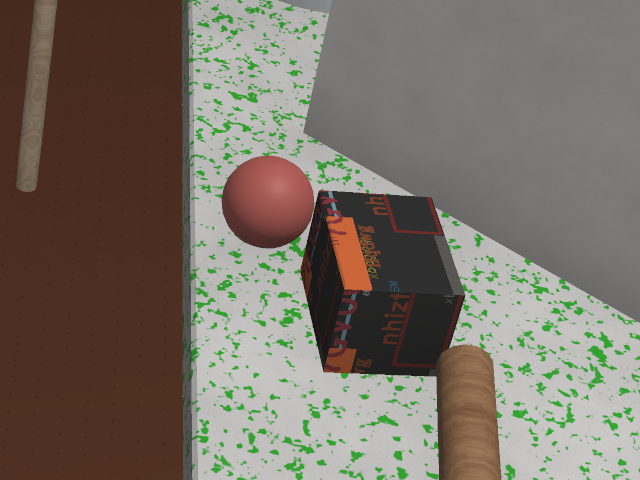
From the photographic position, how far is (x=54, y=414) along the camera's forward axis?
1.958m

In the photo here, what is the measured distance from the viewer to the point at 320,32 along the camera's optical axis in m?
0.967

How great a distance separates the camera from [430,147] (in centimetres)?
83.5

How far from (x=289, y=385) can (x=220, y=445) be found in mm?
50

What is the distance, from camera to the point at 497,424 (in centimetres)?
69.7

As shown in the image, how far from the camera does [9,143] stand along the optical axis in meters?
2.369

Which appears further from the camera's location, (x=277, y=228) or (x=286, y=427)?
(x=277, y=228)

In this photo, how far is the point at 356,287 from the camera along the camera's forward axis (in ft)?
2.314

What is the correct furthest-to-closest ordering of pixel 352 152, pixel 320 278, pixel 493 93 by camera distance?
pixel 352 152, pixel 493 93, pixel 320 278

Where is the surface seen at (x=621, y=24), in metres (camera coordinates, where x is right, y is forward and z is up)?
(0.132, 0.746, 0.094)

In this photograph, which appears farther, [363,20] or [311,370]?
[363,20]

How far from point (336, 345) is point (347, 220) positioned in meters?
0.057

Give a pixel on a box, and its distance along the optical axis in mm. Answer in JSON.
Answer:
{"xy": [380, 284], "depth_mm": 710}

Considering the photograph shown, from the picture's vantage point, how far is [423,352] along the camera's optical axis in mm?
733

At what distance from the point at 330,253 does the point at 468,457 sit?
0.374ft

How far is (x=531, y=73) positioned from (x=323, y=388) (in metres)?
0.179

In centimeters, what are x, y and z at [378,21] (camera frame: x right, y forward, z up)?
(2.8, 82.3, 10.5)

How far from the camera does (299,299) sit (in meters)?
0.769
